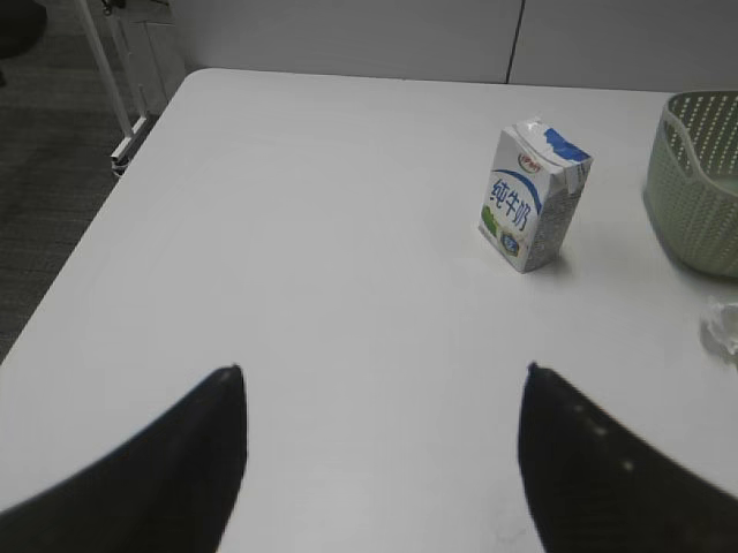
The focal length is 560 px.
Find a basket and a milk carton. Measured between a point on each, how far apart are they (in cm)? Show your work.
Basket: at (694, 186), depth ≈ 43.4 cm
Milk carton: at (531, 196), depth ≈ 43.6 cm
Difference in the image plane ≈ 12.4 cm
Depth difference = 43.6 − 43.4 = 0.2 cm
Total distance = √(difference in the image plane² + depth difference²) = √(12.4² + 0.2²) = 12.4 cm
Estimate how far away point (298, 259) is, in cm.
48.9
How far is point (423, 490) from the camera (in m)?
0.35
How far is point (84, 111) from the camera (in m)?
2.00
